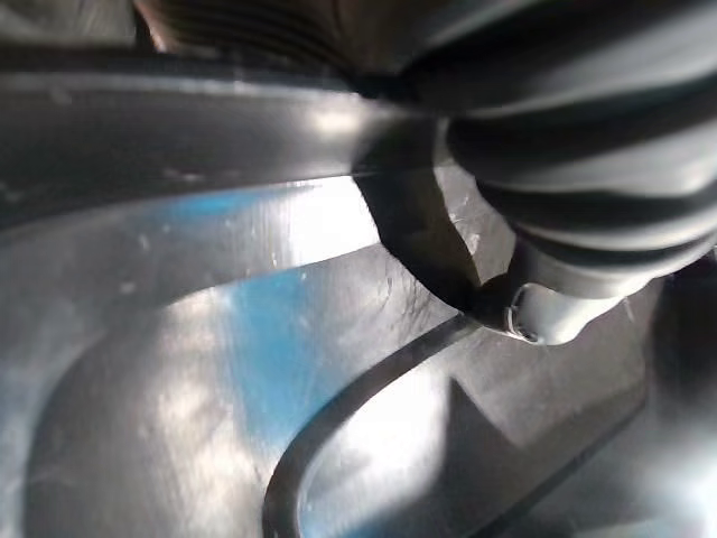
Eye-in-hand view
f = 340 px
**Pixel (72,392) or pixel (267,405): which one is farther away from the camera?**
pixel (267,405)

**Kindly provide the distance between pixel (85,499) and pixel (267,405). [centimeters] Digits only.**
4.6

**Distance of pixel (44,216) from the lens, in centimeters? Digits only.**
6.7

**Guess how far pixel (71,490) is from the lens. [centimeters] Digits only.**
7.9

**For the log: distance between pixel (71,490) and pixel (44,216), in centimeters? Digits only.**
6.4

